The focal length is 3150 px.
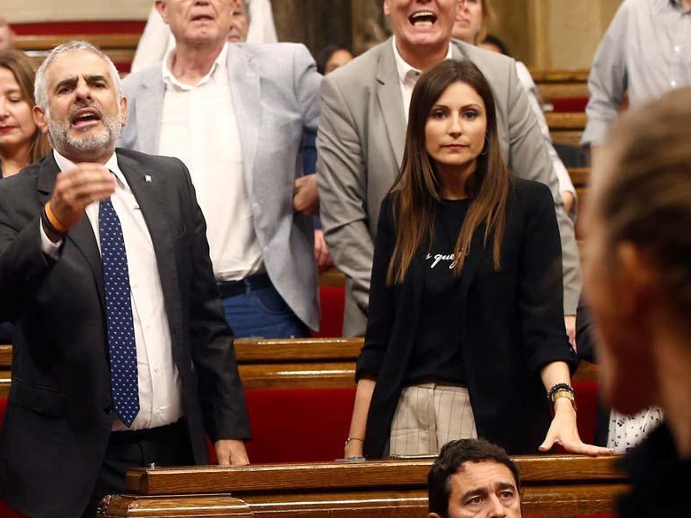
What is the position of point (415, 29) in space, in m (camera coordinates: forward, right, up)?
(7.96, 0.18, 0.58)

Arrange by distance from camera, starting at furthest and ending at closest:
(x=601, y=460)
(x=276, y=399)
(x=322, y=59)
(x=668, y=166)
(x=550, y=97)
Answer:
1. (x=550, y=97)
2. (x=322, y=59)
3. (x=276, y=399)
4. (x=601, y=460)
5. (x=668, y=166)

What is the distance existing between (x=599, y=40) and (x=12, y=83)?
28.8 ft

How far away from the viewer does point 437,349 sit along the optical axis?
6099mm

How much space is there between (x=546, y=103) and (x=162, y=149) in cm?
660

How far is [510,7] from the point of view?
17212 mm

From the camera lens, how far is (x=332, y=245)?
7.45 metres

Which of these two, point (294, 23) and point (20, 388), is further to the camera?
point (294, 23)

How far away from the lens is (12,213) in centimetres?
593

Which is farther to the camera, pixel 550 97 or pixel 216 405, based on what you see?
pixel 550 97

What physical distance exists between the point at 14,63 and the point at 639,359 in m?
6.19

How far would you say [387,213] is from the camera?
641 cm

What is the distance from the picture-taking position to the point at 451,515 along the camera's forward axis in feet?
17.5

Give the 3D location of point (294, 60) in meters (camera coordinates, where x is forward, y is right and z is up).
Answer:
(8.28, -0.13, 0.52)

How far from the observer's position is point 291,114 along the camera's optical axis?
26.7 feet

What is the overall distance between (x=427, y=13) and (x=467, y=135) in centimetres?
159

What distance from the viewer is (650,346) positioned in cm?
203

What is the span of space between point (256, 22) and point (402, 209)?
5.27 meters

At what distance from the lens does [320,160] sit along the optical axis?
25.2ft

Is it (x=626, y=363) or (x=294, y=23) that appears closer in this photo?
(x=626, y=363)

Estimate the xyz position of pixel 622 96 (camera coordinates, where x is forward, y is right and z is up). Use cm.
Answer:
(1123, 99, 58)

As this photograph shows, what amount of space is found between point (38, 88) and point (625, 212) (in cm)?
433

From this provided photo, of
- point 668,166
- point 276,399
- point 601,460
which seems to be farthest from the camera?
point 276,399
